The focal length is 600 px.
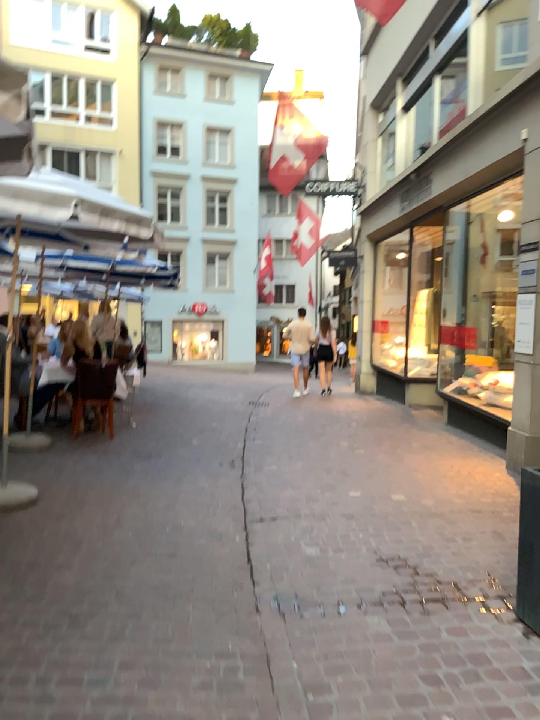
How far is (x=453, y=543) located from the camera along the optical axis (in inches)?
145

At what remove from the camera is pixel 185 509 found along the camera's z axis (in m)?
4.31

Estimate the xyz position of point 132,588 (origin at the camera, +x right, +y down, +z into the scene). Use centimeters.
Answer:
(-69, 118, 302)

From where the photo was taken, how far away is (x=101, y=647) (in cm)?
247

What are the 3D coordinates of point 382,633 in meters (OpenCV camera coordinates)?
(0.50, 1.24, 2.66)

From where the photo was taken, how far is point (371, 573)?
327 centimetres

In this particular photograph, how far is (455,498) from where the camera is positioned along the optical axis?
4566 mm

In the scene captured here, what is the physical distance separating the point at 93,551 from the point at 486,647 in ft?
7.00

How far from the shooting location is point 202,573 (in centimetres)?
325

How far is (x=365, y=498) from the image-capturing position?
4613 mm

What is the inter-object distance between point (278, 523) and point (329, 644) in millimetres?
1523

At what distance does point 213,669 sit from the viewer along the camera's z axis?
7.73 feet

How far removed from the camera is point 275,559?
11.4 feet

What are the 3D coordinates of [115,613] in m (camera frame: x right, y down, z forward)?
(-0.70, 1.20, 2.76)
